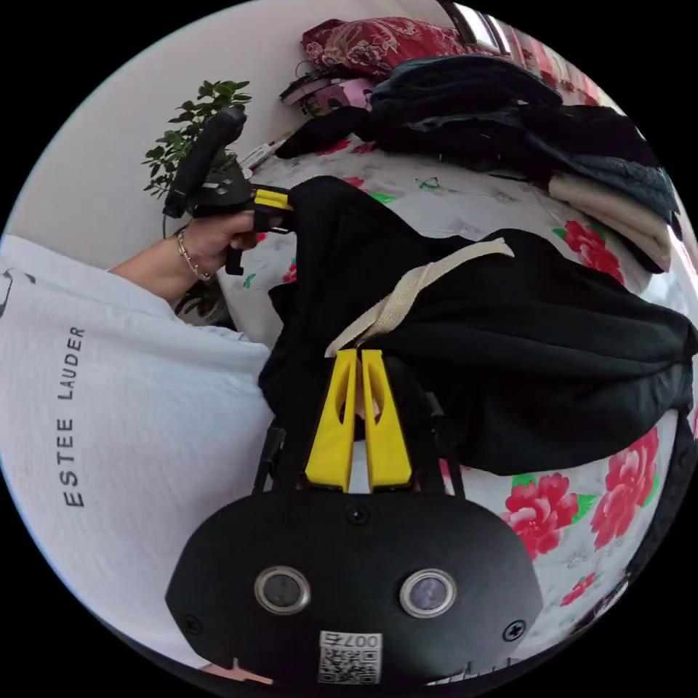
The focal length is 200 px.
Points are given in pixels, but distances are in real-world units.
Pixel (x=206, y=291) and pixel (x=399, y=453) sit about 1112 millimetres from each other.
Measured from the camera, pixel (x=206, y=291) sits behind pixel (x=430, y=198) by 547 millimetres.
Between pixel (x=465, y=233) and pixel (x=352, y=175), the distance is 313 millimetres.
In the comparison between pixel (x=279, y=267) and pixel (x=465, y=233), the closer to the camera is pixel (x=465, y=233).
